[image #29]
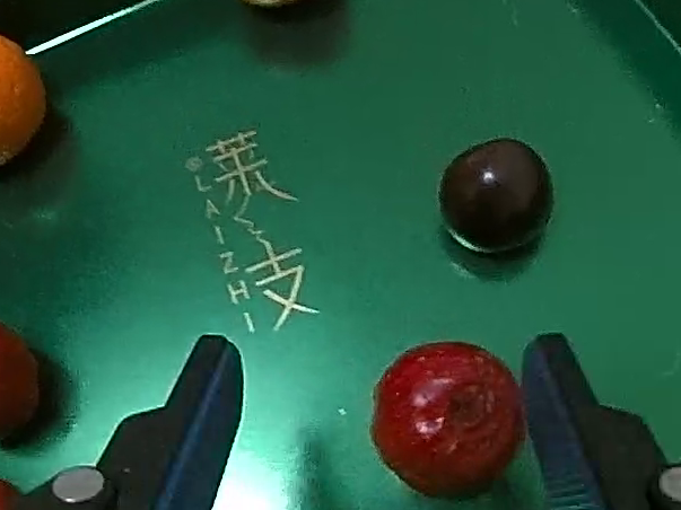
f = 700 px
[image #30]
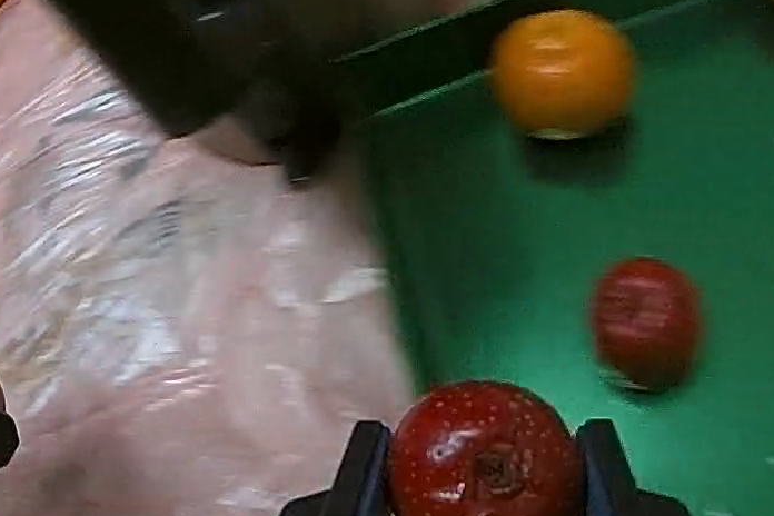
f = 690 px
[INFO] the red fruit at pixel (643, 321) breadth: 0.03 m
